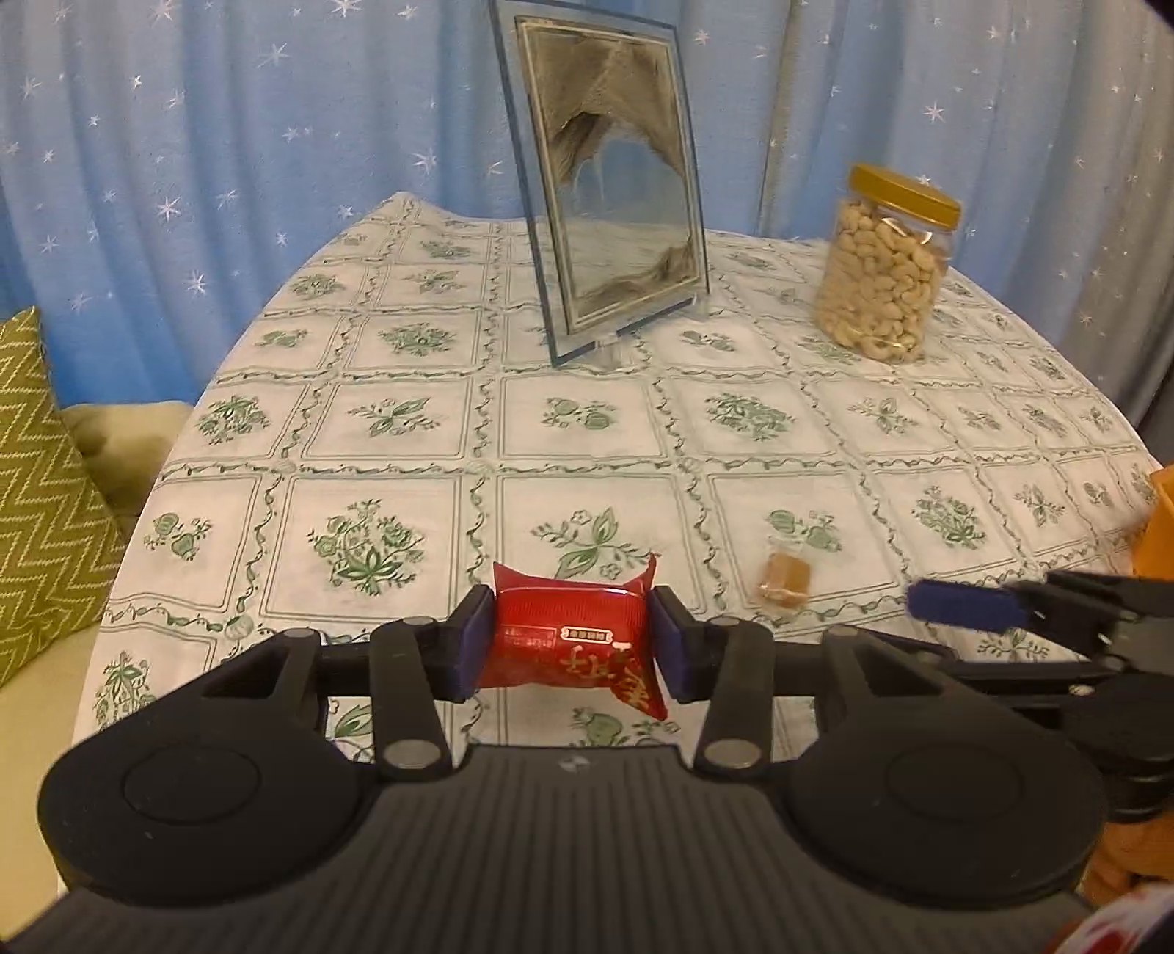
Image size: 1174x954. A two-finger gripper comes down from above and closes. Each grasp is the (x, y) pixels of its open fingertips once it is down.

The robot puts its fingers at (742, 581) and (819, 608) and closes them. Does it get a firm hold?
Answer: Yes

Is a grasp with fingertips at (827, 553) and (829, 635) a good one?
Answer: No

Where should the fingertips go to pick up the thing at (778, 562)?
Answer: [[738, 542], [830, 628]]

